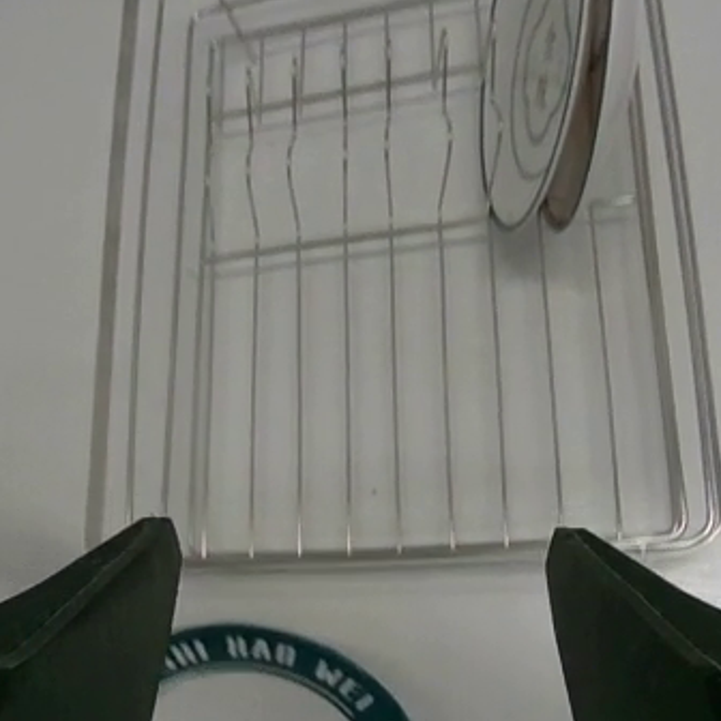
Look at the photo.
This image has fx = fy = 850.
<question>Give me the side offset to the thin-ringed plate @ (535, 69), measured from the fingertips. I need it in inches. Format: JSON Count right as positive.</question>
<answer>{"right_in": 3.5}</answer>
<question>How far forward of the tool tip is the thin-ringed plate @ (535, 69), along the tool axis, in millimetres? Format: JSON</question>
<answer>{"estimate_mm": 328}</answer>
